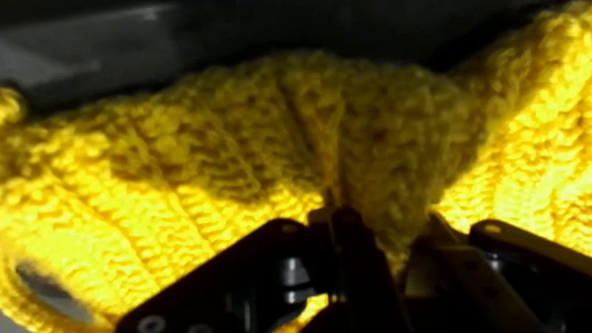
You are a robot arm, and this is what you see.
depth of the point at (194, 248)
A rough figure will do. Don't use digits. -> Fifteen centimetres.
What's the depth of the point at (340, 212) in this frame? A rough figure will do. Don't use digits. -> Thirteen centimetres.
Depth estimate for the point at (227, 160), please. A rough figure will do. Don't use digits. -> Thirteen centimetres.
